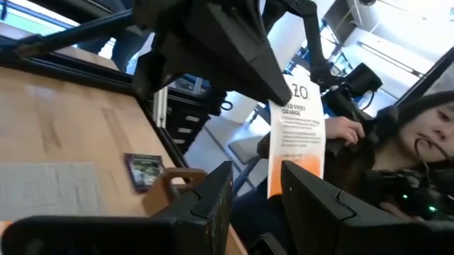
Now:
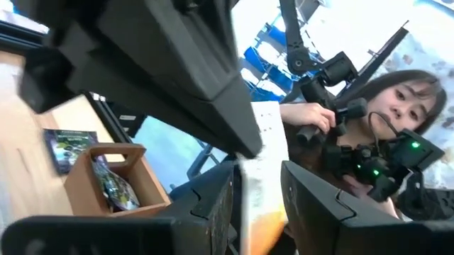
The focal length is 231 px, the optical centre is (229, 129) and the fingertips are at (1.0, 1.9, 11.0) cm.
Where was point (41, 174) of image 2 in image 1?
[125, 192]
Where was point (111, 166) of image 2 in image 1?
[177, 187]
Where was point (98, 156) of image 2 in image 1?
[171, 179]
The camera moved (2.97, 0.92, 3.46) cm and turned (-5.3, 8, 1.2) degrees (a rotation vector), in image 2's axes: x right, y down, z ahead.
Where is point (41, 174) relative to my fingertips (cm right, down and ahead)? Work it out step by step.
Same point in image 1: (125, 192)
Lens distortion: small
With the camera's turn undone = (125, 192) rotated by (5.3, -8, -1.2) degrees = (87, 176)
Disparity in x = 87 - 41 = 46 px
Pixels from centre = 87 - 229 = -142 px
Depth = (focal length · move right - pixels from centre · move ahead) / disparity = (231 · 2.97 - (-142) · 3.46) / 46 = (686.07 - (-491.32)) / 46 = 1177.39 / 46 = 25.6 cm
Right of the camera ≈ -21.1 cm
Down from the camera ≈ 5.1 cm
From the fingertips = (right, down, depth) - fingertips = (-21.1, 5.1, 25.6) - (1.0, 1.9, 11.0) = (-22.1, 3.2, 14.6) cm
Between the fingers? no
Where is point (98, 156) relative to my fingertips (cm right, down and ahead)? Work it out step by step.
Same point in image 1: (171, 179)
Lens distortion: small
With the camera's turn undone = (171, 179) rotated by (5.3, -8, -1.2) degrees = (137, 160)
Disparity in x = 137 - 98 = 39 px
Pixels from centre = 137 - 229 = -92 px
Depth = (focal length · move right - pixels from centre · move ahead) / disparity = (231 · 2.97 - (-92) · 3.46) / 39 = (686.07 - (-318.32)) / 39 = 1004.39 / 39 = 25.8 cm
Right of the camera = (x - centre x) · depth / focal length = (98 - 229) · 25.8 / 231 = -14.6 cm
Down from the camera = (y - centre y) · depth / focal length = (156 - 129) · 25.8 / 231 = 3.0 cm
From the fingertips = (right, down, depth) - fingertips = (-14.6, 3.0, 25.8) - (1.0, 1.9, 11.0) = (-15.6, 1.1, 14.8) cm
Between the fingers? no
